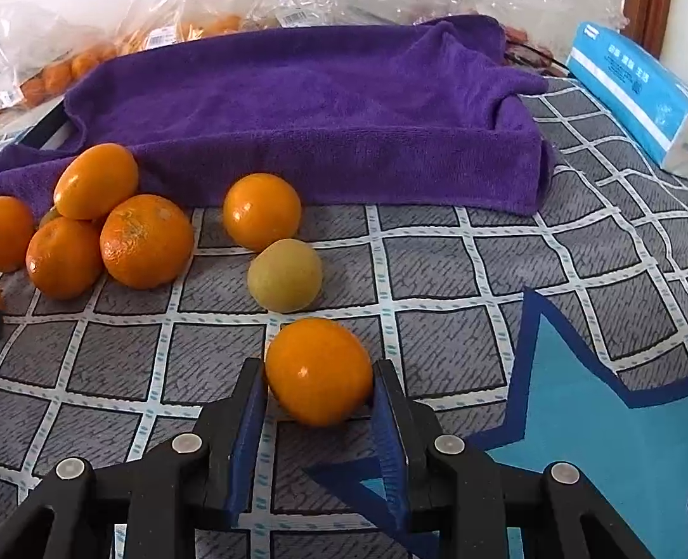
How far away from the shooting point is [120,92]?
0.288m

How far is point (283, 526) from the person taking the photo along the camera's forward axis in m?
0.090

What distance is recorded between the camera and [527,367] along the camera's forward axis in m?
0.127

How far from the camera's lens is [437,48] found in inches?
10.92

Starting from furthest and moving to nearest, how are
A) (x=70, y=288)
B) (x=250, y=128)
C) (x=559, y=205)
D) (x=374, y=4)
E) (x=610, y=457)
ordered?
(x=374, y=4)
(x=250, y=128)
(x=559, y=205)
(x=70, y=288)
(x=610, y=457)

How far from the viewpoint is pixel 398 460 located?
0.073 metres

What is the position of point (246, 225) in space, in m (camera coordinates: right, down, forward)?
(-0.039, -0.022, 0.154)

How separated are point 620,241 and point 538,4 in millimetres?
350

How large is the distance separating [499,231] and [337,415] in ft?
0.386

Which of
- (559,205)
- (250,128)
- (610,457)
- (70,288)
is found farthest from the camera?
(250,128)

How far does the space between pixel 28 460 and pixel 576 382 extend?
0.658 ft

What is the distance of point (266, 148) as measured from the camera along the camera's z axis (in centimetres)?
16.5

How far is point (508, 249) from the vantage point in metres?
0.165

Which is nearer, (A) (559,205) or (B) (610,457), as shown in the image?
(B) (610,457)

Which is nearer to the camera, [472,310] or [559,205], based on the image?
[472,310]

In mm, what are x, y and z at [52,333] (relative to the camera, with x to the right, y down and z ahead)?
(-126, 24, 135)

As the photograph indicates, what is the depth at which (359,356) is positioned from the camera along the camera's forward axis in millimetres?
107

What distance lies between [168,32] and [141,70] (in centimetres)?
9.3

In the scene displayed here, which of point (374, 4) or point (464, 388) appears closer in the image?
point (464, 388)

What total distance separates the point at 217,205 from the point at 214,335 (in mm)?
73

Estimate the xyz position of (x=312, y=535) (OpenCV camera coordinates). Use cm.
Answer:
(-0.7, 6.9, 8.9)

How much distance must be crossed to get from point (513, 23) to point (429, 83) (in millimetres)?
193

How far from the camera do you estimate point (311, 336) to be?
108 millimetres
